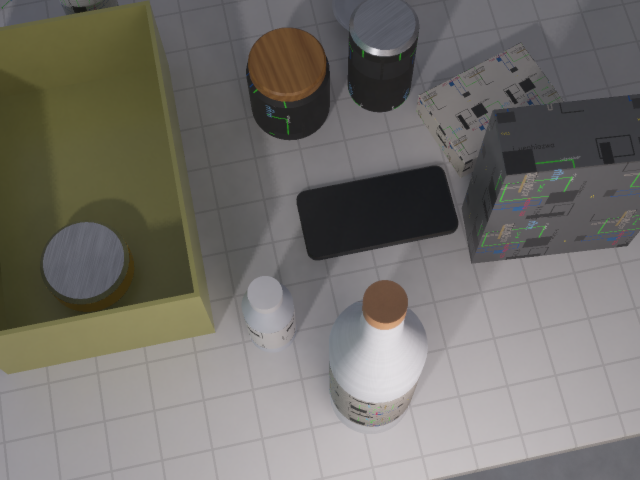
Roughly how far is the phone at 376,212 from the bottle at 375,359 in the actual scene?
29.5 cm
Roughly how far is the box at 555,180 from the spot at 537,354 in the actual scene?
21.7 cm
Roughly how far is the spot at 536,119 from the spot at 4,5 in the actual scene?
61.1 cm
Roughly how far is the spot at 171,105 from the spot at 136,330 in the actual scene?
22.5 cm
Roughly how far is the spot at 348,394 from the spot at 458,103 in the actual scene?
35.3 cm
Can you tell how far the bottle at 375,359 is from the camera?
73.4 cm
Hey, which is nearer the camera, the spot at 348,394 or the phone at 376,212?
the spot at 348,394
